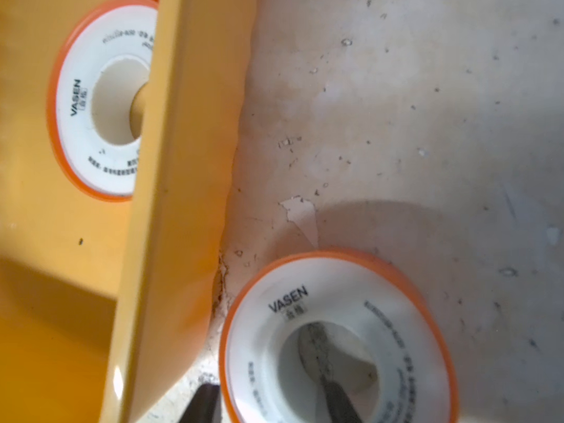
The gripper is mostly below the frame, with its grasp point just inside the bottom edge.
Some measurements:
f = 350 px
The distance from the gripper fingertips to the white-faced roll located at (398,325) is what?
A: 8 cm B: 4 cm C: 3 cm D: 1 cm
B
